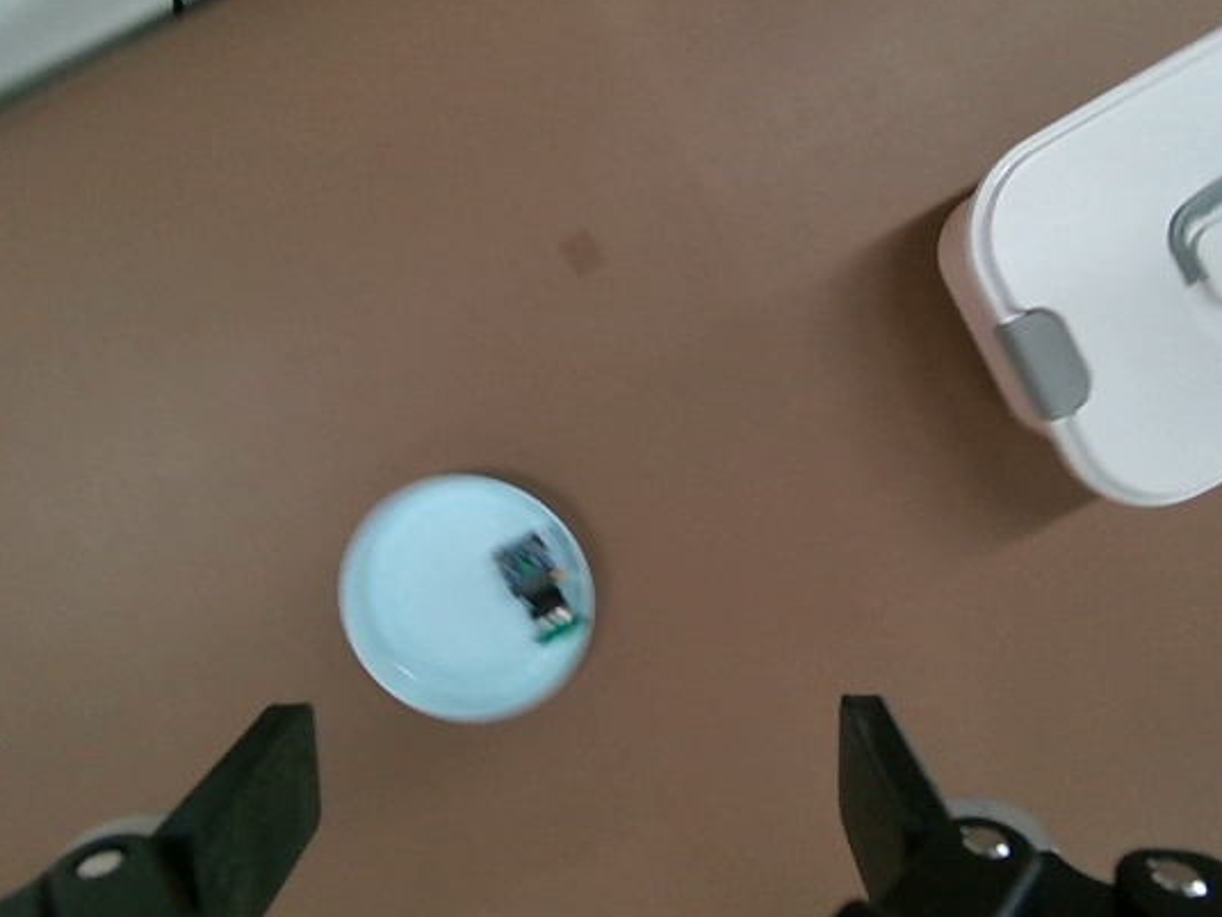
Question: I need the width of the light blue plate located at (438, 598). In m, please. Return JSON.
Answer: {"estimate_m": 0.193}

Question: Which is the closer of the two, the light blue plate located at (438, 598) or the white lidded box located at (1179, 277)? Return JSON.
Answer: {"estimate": "white lidded box"}

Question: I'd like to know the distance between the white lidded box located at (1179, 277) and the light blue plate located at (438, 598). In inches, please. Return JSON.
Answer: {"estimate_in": 21.5}

